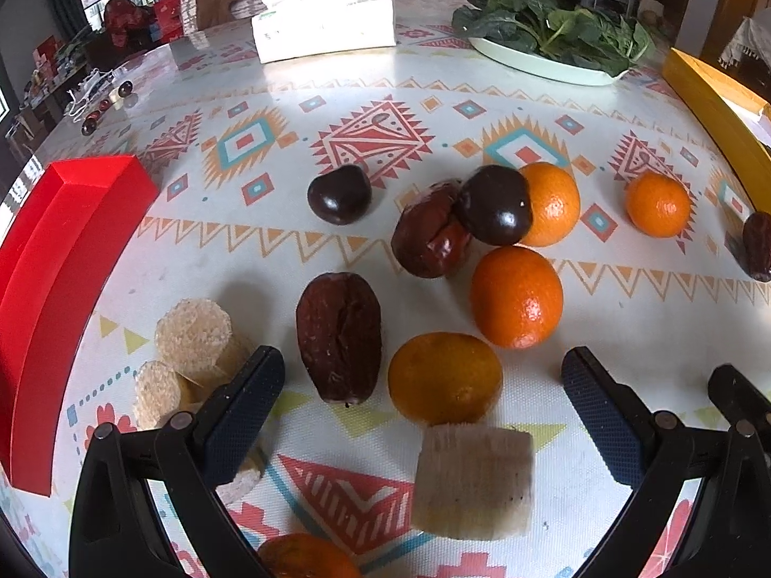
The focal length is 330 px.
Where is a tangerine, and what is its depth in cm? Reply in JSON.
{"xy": [516, 290], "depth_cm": 9.4}
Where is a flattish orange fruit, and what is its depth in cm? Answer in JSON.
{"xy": [658, 206], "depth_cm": 12.4}
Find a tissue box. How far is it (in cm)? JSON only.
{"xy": [338, 18], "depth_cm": 23.4}
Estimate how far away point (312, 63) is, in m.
0.257
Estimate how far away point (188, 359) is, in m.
0.085
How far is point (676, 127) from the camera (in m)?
0.215
